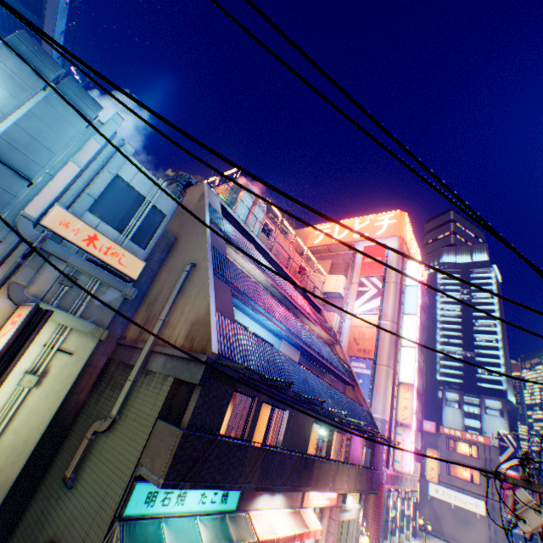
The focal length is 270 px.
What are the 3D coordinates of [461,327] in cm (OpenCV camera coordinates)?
(4911, 1461, 7031)

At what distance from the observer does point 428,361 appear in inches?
2766

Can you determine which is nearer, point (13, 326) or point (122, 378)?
point (13, 326)

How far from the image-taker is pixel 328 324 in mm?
24938

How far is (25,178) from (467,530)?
53.1m

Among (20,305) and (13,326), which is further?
(20,305)

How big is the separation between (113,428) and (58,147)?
26.9 ft

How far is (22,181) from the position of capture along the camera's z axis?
656cm

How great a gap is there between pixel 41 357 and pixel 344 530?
2069 cm

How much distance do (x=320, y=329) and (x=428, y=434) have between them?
110 feet

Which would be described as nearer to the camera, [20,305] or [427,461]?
[20,305]

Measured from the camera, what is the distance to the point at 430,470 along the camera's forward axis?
30.8 metres

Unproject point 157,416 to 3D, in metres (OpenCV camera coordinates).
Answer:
(-3.17, 4.02, 7.54)

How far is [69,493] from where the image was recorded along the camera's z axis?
25.6 ft

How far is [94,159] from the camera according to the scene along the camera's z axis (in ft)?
26.5

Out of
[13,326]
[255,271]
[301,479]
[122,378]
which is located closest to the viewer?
[13,326]

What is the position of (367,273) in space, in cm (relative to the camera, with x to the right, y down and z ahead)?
(1083, 24, 3053)

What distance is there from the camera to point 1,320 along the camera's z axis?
21.2ft

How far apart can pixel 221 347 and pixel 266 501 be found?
7.37 metres

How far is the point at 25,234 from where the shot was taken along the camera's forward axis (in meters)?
6.59

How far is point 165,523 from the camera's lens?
24.0 ft

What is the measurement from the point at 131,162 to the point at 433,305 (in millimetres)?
88397

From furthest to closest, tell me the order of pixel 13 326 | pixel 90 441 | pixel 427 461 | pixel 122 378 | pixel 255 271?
pixel 427 461
pixel 255 271
pixel 122 378
pixel 90 441
pixel 13 326
